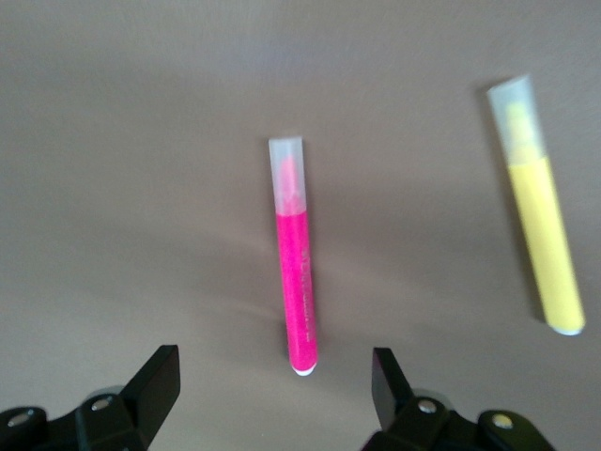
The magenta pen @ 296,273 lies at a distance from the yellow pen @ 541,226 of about 11.9 centimeters.
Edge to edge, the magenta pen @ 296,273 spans 1.7 centimeters.
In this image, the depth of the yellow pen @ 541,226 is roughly 17.0 centimeters.
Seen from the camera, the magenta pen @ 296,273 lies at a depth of 18.6 centimeters.
